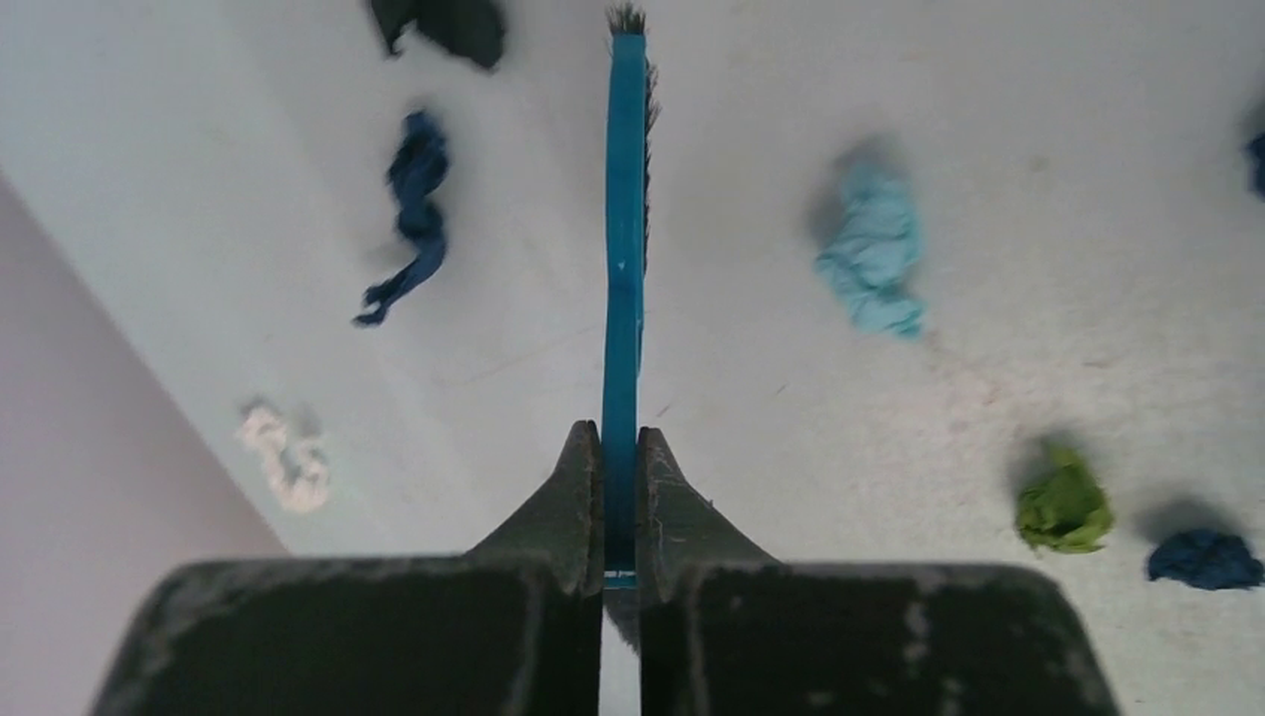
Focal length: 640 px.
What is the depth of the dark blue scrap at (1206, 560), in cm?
24.9
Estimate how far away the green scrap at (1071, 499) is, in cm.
24.0
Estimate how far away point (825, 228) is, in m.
0.240
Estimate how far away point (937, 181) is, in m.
0.219
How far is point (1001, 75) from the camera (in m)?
0.198
